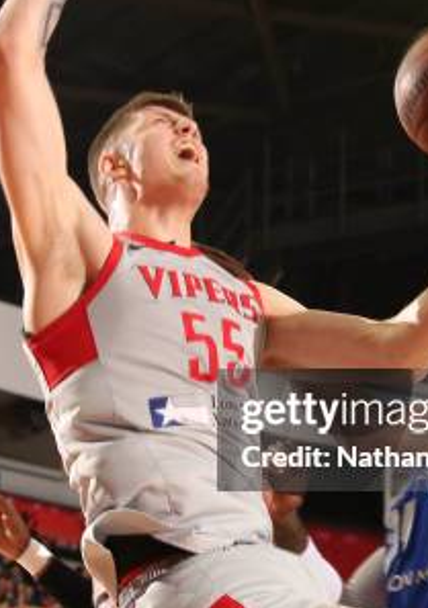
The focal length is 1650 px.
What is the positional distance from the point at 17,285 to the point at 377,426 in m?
14.5

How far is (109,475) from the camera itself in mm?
3134

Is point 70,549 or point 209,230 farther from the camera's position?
point 209,230

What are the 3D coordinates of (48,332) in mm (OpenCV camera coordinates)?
(-321, 55, 3232)

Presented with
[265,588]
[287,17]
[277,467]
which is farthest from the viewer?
[287,17]

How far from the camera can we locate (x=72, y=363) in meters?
3.23

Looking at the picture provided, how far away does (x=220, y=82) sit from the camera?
20.8m

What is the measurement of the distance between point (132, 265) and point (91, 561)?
0.59m

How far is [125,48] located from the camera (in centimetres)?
1955

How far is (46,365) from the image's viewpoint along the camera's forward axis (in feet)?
10.7

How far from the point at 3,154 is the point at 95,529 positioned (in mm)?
738

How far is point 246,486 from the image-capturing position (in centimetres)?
325

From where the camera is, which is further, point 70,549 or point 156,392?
point 70,549

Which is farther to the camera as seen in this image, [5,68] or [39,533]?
[39,533]

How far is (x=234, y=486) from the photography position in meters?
3.22

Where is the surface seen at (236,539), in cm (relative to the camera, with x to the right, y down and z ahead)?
(4, 44, 310)

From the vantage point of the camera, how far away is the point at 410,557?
4.56 metres

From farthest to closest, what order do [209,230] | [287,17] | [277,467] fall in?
[209,230], [287,17], [277,467]

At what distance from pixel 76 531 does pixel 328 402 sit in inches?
395

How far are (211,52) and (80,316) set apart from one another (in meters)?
17.2

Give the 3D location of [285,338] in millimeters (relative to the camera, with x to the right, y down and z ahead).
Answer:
(156, 76, 3610)

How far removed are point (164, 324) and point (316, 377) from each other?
3.59 metres

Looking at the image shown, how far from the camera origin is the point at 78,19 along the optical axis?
61.5 feet
